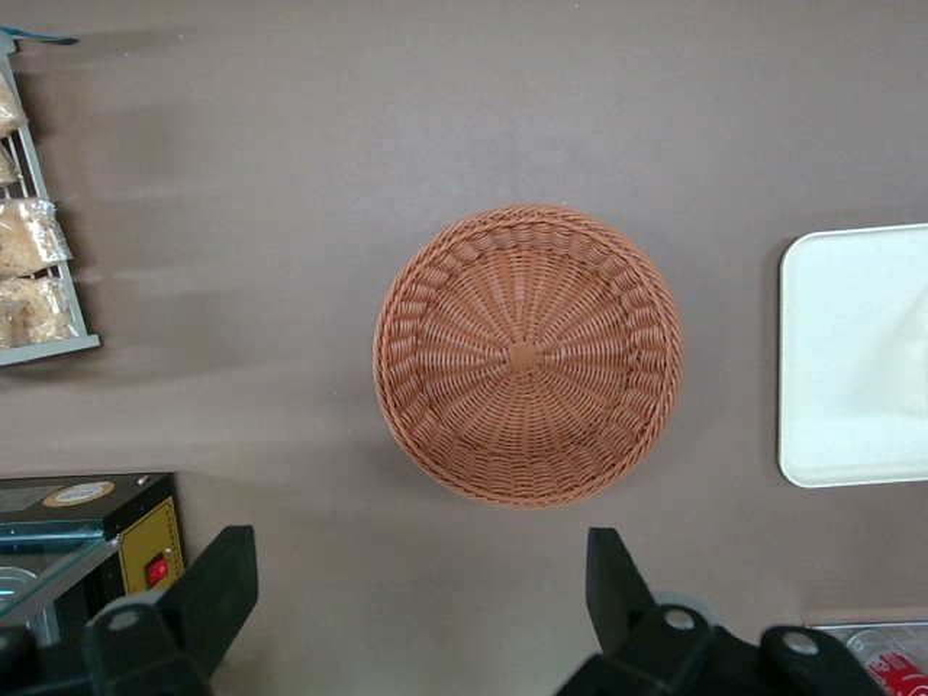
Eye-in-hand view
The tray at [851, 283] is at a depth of 55.9 centimeters.
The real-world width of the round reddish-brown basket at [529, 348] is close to 28.8 centimeters.
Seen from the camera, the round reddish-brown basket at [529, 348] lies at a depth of 57.3 centimeters.
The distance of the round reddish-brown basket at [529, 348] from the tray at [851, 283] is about 32.8 centimeters.
